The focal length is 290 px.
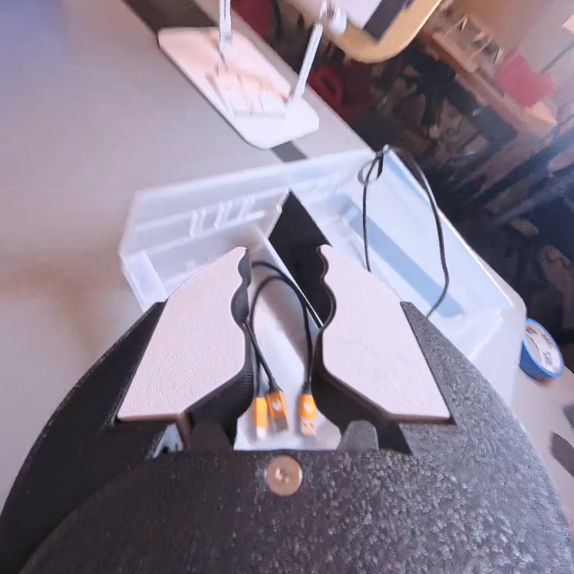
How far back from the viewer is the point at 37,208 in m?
0.245

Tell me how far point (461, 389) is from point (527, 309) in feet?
7.640

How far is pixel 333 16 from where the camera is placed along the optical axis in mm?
275

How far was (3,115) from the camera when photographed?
0.263 meters

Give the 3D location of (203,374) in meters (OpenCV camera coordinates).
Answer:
(-0.020, 0.021, 0.072)

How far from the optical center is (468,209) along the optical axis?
176.5 centimetres

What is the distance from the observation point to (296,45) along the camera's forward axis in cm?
213.1

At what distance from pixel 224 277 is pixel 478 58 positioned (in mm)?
1778

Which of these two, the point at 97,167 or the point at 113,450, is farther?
the point at 97,167

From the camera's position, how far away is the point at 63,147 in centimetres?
27.5

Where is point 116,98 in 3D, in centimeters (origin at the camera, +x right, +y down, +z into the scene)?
(-19.7, -21.8, 32.5)

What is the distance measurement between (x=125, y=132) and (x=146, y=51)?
15.8 cm

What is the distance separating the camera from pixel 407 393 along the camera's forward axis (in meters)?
0.069

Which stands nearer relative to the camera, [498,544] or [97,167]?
[498,544]

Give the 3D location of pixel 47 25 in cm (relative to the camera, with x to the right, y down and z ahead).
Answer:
(-28.1, -30.7, 32.4)

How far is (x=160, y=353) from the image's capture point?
7.7cm

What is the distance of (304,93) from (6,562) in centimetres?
58.7

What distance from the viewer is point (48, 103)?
0.939 ft

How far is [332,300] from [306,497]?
0.056 m

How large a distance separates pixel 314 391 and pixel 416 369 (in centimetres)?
2.6
